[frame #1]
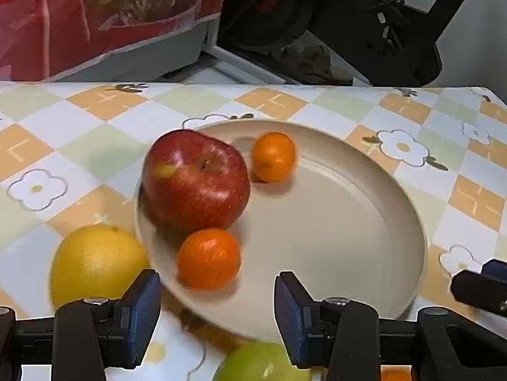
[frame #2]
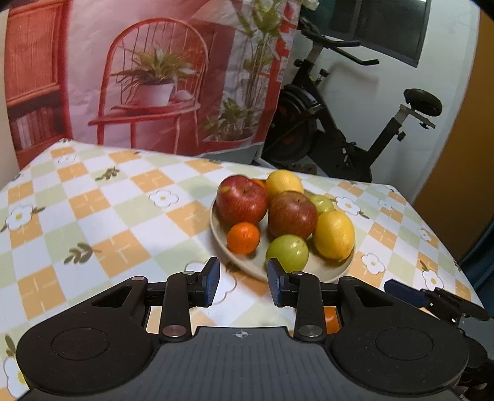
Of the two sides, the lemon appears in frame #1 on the left.
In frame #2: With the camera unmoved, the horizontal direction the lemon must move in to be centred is left.
